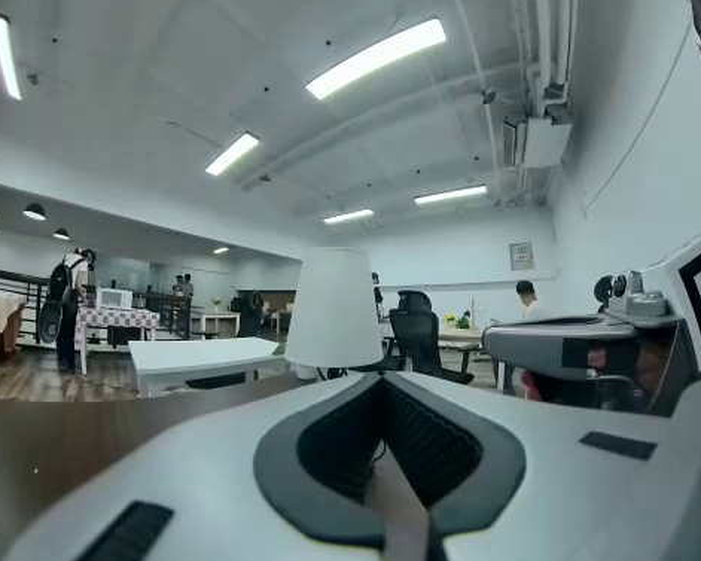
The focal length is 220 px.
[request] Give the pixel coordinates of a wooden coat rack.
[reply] I don't see the wooden coat rack anywhere in the frame.
